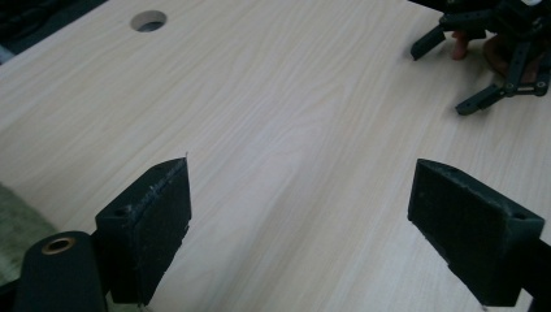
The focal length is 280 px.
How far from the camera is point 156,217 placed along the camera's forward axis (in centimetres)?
7.3

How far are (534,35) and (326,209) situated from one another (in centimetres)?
26.6

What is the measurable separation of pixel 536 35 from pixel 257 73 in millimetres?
284

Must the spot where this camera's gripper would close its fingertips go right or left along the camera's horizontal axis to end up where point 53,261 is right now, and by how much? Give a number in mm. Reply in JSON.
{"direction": "left", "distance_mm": 54}

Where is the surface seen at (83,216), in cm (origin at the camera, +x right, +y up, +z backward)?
(-17.1, -5.4, -25.0)

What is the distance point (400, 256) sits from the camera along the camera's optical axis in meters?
0.24

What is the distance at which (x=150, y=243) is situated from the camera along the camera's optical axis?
70 millimetres

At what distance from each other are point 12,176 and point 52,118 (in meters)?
0.07

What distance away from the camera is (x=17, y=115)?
304 millimetres

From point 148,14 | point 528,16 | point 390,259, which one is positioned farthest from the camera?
point 148,14

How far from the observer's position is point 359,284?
226 mm

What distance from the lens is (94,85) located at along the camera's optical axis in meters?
0.33

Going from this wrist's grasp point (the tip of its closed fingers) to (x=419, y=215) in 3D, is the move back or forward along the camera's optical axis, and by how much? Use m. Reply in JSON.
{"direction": "back", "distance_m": 0.022}

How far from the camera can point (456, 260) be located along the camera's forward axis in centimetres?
7.7

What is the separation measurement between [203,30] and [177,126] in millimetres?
161

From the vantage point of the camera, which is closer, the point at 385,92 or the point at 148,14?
the point at 385,92

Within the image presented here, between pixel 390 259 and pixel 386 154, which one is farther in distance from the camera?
pixel 386 154

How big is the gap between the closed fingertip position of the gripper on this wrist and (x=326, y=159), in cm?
17.3

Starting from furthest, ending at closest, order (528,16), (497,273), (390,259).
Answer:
1. (528,16)
2. (390,259)
3. (497,273)

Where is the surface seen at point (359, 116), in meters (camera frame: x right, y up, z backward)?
(0.092, 0.044, -0.309)

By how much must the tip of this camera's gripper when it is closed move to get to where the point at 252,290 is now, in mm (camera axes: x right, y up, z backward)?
(-28, -99, -109)

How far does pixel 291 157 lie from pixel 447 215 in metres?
0.21

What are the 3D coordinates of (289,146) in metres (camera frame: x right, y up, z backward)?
(0.014, 0.010, -0.289)

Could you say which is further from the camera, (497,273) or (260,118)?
(260,118)

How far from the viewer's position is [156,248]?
0.07 metres

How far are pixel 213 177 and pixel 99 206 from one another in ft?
0.35

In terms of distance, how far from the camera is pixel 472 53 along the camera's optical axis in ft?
1.19
